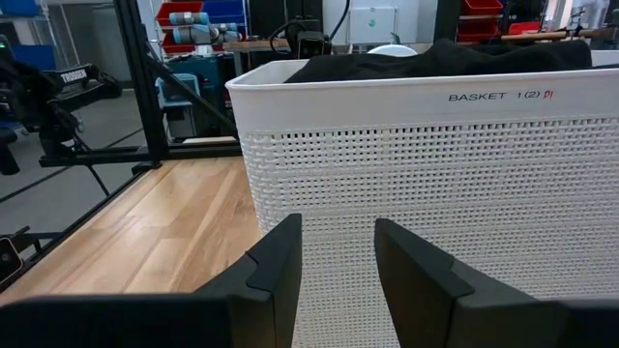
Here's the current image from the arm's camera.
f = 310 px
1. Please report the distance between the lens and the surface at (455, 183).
~0.184 m
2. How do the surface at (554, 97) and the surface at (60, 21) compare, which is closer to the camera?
the surface at (554, 97)
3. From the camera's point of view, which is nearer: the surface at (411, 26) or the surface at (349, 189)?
the surface at (349, 189)
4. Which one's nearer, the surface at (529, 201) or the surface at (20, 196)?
the surface at (529, 201)
